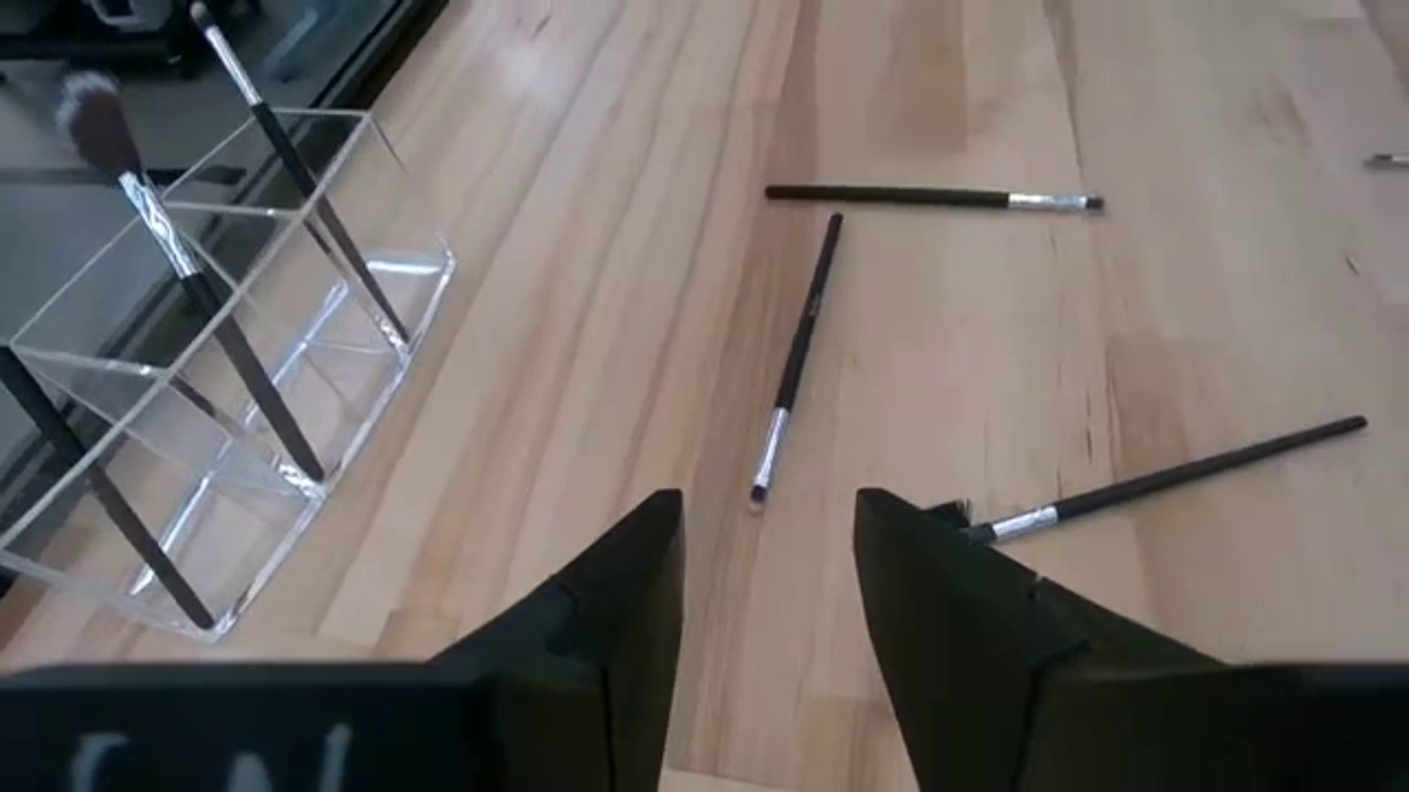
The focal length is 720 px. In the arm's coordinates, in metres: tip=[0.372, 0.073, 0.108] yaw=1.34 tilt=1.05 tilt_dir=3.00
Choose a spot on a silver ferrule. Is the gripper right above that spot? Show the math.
Silver ferrule: pixel (139, 190)
Where the gripper would land: (810, 734)
Offset right in the image: about -0.211 m
Offset up in the image: about 0.156 m
Image right, in the arm's axes = (cos(yaw), sin(yaw)) = (cos(1.34), sin(1.34)) = (0.229, 0.973)
Image up, in the arm's axes = (-sin(yaw), cos(yaw)) = (-0.973, 0.229)
Move = offset right * image right + offset up * image up = -0.211 * (0.229, 0.973) + 0.156 * (-0.973, 0.229) = (-0.200, -0.170) m
New position = tip + move = (0.372, 0.073) + (-0.200, -0.170) = (0.172, -0.097) m
Length of the move = sqrt((-0.200)^2 + (-0.170)^2) = 0.262 m
Lined up (within 0.02 m)? 0.262 >= 0.02, so no
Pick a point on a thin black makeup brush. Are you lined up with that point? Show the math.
Thin black makeup brush: pixel (91, 113)
Where the gripper would land: (810, 734)
Offset right in the image: about -0.219 m
Offset up in the image: about 0.169 m
Image right, in the arm's axes = (cos(yaw), sin(yaw)) = (cos(1.34), sin(1.34)) = (0.229, 0.973)
Image up, in the arm's axes = (-sin(yaw), cos(yaw)) = (-0.973, 0.229)
Move = offset right * image right + offset up * image up = -0.219 * (0.229, 0.973) + 0.169 * (-0.973, 0.229) = (-0.215, -0.174) m
New position = tip + move = (0.372, 0.073) + (-0.215, -0.174) = (0.157, -0.101) m
Length of the move = sqrt((-0.215)^2 + (-0.174)^2) = 0.277 m
Lined up (within 0.02 m)? 0.277 >= 0.02, so no
